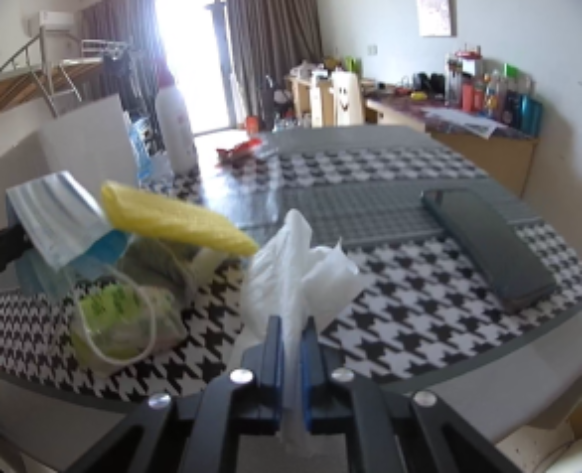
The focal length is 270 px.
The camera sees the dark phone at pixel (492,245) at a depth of 19cm.
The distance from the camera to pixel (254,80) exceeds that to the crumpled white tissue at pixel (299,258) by 306cm.
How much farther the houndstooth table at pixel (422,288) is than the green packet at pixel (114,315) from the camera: 5cm.
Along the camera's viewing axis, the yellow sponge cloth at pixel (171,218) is 14cm out.
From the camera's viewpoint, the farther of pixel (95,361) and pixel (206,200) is pixel (206,200).
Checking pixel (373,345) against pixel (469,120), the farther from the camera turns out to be pixel (469,120).
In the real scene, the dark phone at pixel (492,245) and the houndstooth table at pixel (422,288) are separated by 9cm, point to point.
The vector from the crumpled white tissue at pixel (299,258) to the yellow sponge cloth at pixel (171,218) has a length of 7cm.
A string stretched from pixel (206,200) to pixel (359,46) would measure 249cm.
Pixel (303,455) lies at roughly 8cm from the camera.
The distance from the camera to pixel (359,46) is 197cm.
